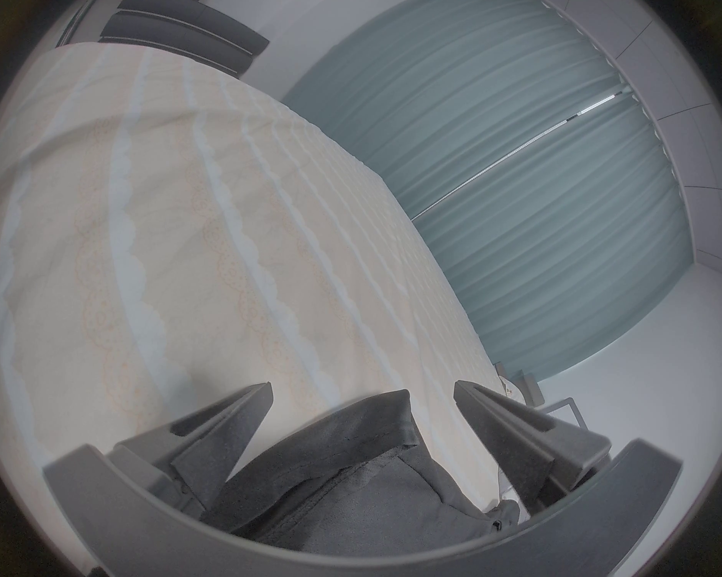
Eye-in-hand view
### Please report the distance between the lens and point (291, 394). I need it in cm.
11 cm

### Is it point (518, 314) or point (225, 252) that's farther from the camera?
point (518, 314)

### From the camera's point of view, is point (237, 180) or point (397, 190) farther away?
point (397, 190)

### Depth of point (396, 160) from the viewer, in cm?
122 cm

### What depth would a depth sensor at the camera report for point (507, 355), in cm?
128 cm

